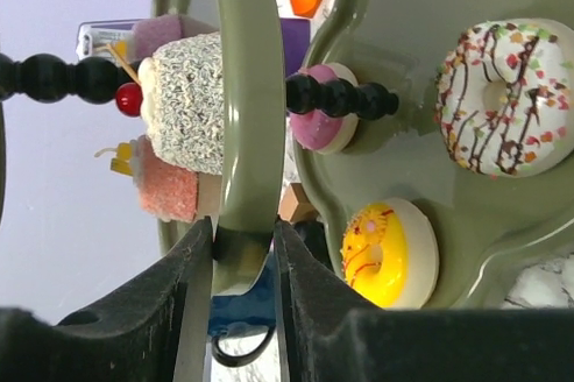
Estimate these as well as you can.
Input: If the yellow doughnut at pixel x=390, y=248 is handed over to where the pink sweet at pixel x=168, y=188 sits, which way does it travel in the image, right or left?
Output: Left
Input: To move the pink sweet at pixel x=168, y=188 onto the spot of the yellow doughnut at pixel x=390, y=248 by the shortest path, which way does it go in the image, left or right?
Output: Right
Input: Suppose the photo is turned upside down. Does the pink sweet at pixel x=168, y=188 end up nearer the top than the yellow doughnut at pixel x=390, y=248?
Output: No
